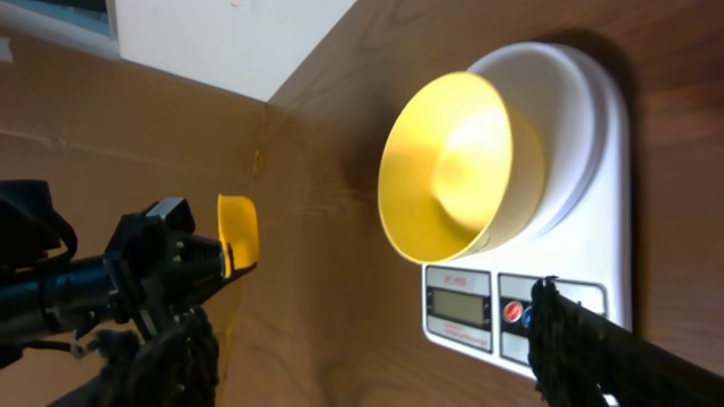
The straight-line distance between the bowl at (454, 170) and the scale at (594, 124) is 10 centimeters.
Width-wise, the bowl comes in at 12 centimeters.
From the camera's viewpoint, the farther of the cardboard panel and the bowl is the cardboard panel.
